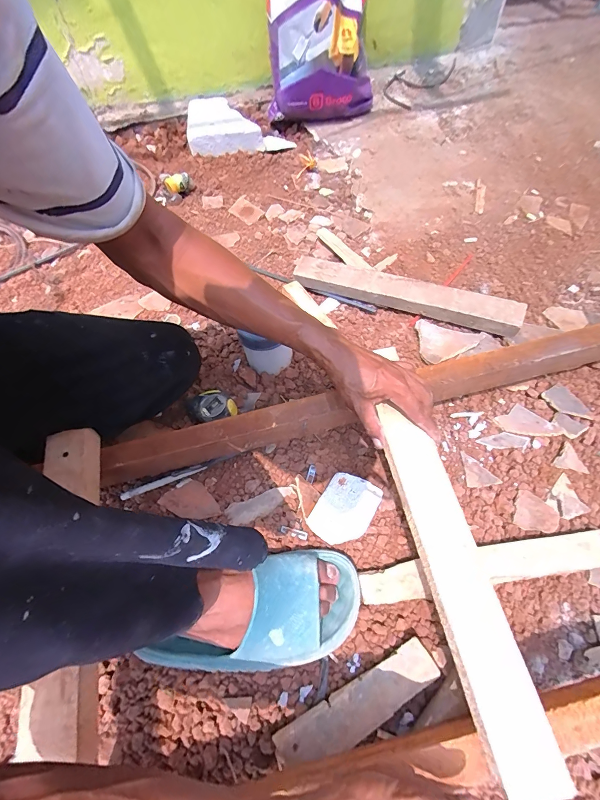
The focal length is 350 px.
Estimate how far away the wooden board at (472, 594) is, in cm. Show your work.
Edges: (383, 404), (542, 799)
Actual size ≈ 45.3 cm
Size in pixels = √((542 − 383)² + (799 − 404)²) = 426 px
Depth = focal length × actual size ÷ size in pixels = 350 × 45.3 ÷ 426 = 37.2 cm
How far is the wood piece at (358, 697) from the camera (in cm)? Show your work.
Edges: (279, 764), (432, 658)
Actual size ≈ 21.2 cm
Size in pixels = √((432 − 279)² + (764 − 658)²) = 186 px
Depth = focal length × actual size ÷ size in pixels = 350 × 21.2 ÷ 186 = 39.9 cm
